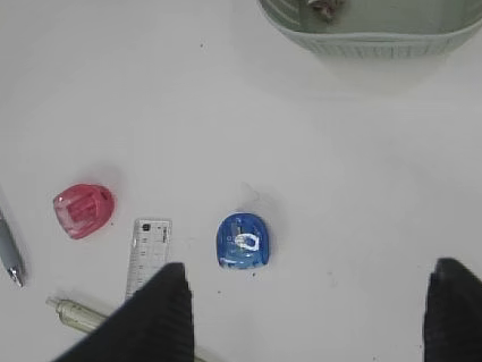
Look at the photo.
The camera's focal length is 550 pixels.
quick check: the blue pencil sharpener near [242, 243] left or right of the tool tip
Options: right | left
left

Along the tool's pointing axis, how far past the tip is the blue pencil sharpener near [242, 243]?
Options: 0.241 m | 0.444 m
0.241 m

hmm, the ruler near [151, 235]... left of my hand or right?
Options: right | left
left

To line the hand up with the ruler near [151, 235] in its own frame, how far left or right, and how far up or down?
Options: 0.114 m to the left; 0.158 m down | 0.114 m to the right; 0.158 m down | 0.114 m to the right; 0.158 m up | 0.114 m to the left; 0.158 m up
0.114 m to the left; 0.158 m down

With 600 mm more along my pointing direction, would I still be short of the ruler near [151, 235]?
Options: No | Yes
No

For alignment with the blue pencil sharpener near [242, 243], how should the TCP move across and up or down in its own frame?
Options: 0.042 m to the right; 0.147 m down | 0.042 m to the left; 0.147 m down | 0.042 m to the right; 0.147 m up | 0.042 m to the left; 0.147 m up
0.042 m to the left; 0.147 m down

